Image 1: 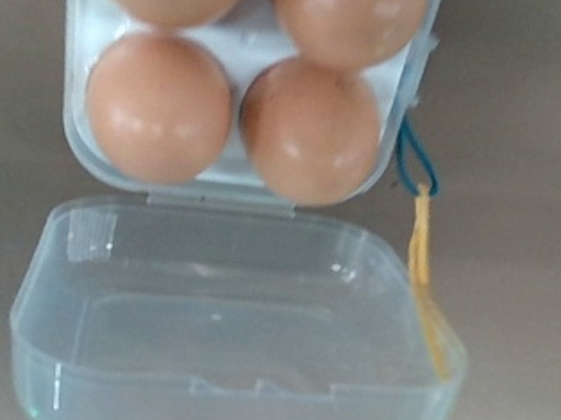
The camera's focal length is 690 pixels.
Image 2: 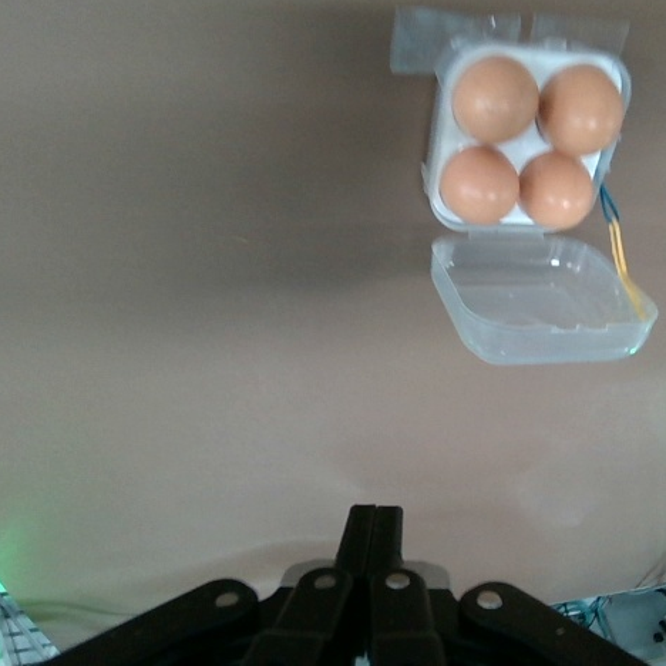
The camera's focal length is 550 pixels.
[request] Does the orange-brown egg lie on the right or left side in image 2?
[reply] Right
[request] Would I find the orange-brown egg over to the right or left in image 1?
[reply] Left
